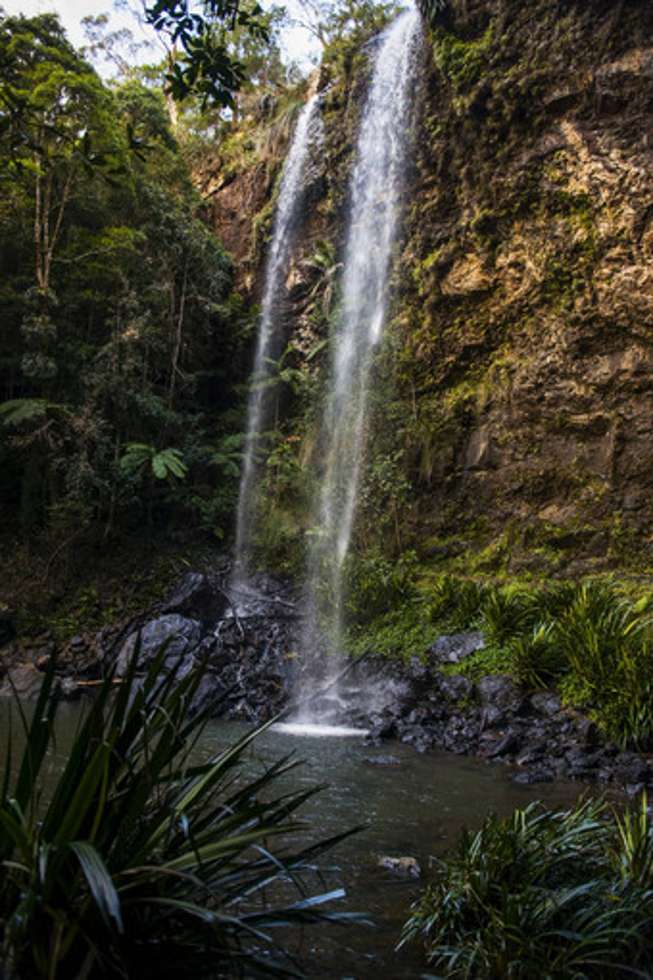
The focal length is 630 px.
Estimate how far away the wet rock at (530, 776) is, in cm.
587.1
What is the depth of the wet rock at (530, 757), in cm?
656.6
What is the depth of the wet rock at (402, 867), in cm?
344.9
